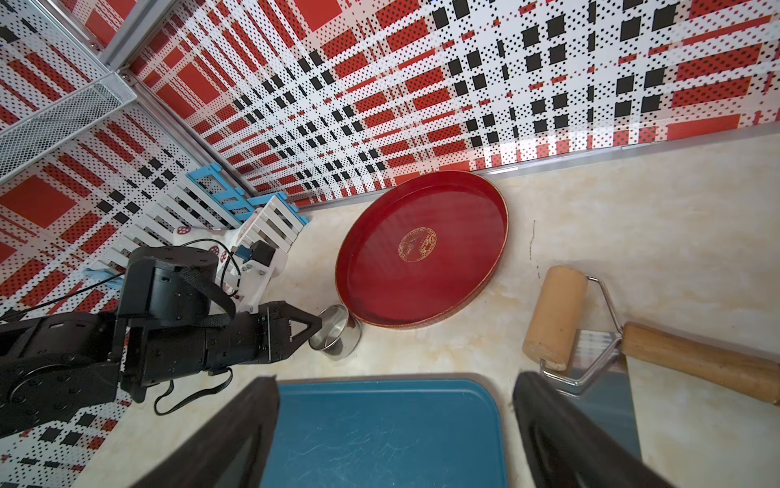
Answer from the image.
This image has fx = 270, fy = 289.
Would nudging the camera leftward bring the cylindrical wooden roller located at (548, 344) closer to the middle of the view? no
If the cylindrical wooden roller tows the rolling pin behind it, which way is the pair heading in the image, left or right? left
Is the rolling pin closest to the right or left edge of the photo? right
